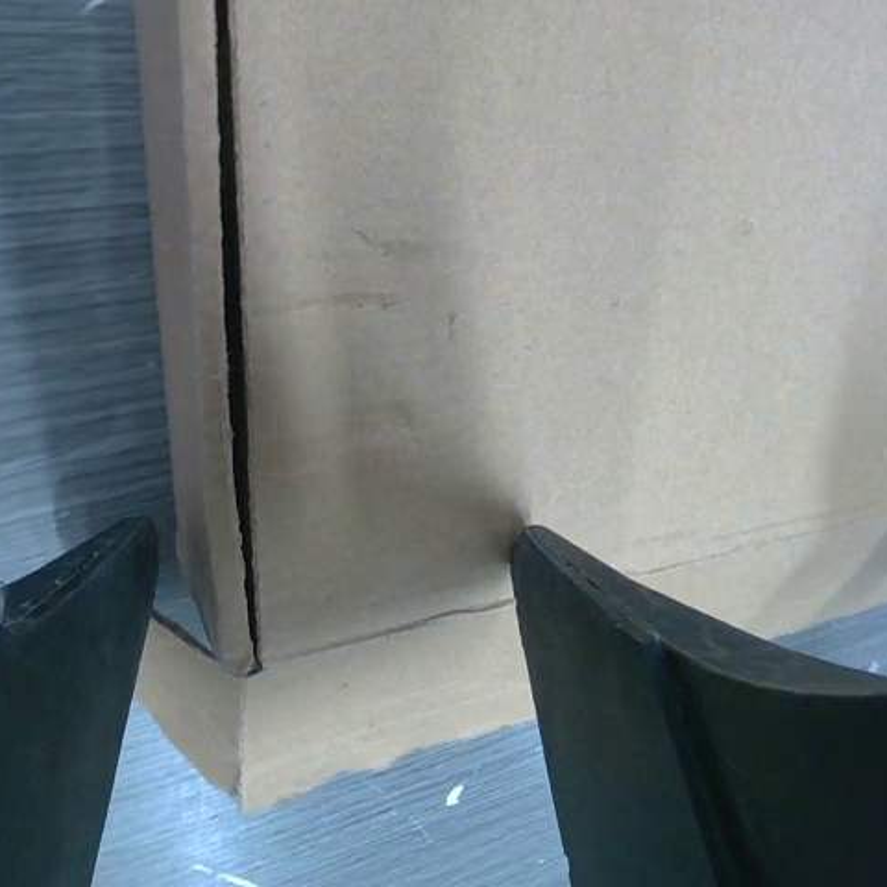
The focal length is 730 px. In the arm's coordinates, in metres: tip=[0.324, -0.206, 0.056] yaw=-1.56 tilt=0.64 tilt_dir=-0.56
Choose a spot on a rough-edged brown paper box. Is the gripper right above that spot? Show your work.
Rough-edged brown paper box: at (571, 267)
Going straight down, the gripper lands at: (326, 529)
Offset right in the image ≈ 0.044 m
Offset up in the image ≈ 0.053 m
Image right, in the arm's axes = (cos(yaw), sin(yaw)) = (cos(-1.56), sin(-1.56)) = (0.011, -1.000)
Image up, in the arm's axes = (-sin(yaw), cos(yaw)) = (1.000, 0.011)
Move = offset right × image right + offset up × image up = 0.044 × (0.011, -1.000) + 0.053 × (1.000, 0.011) = (0.053, -0.043) m
New position = tip + move = (0.324, -0.206) + (0.053, -0.043) = (0.377, -0.249) m
Length of the move = √(0.053² + (-0.043)²) = 0.068 m
Lined up (within 0.02 m)? 0.068 ≥ 0.02, so no
